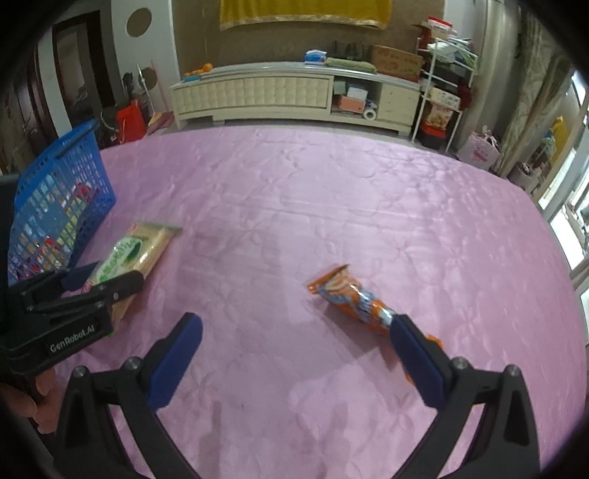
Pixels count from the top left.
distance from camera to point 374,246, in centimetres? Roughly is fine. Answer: Approximately 20 cm.
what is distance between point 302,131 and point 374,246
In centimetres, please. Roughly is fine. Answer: Looks like 25 cm.
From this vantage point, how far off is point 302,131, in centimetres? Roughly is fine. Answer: Its depth is about 34 cm.
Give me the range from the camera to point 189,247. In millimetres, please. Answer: Roughly 200 mm.
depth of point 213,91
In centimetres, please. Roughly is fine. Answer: It's roughly 114 cm from the lens.
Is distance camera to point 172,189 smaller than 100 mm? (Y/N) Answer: N
